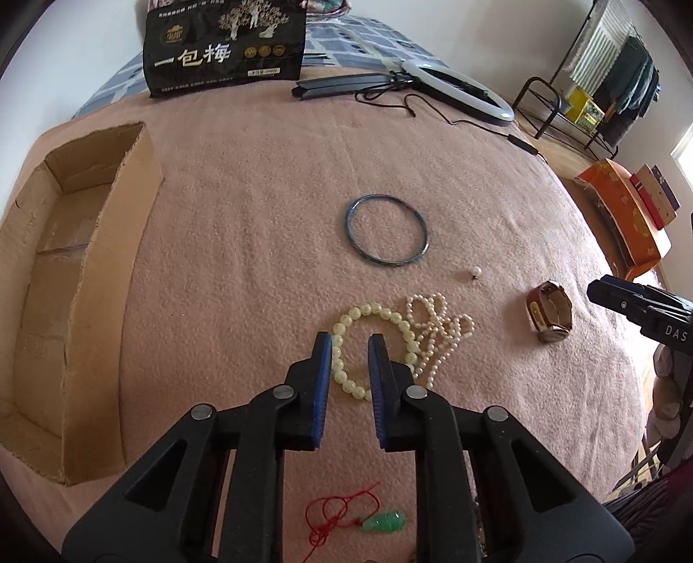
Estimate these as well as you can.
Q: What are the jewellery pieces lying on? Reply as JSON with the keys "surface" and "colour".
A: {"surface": "soft fabric cover", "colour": "dusty pink"}
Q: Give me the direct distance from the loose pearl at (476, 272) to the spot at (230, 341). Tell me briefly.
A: Roughly 192 mm in a straight line.
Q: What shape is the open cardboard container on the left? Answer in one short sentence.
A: It is a long, shallow rectangular box.
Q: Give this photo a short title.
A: Robot gripper over assorted jewellery
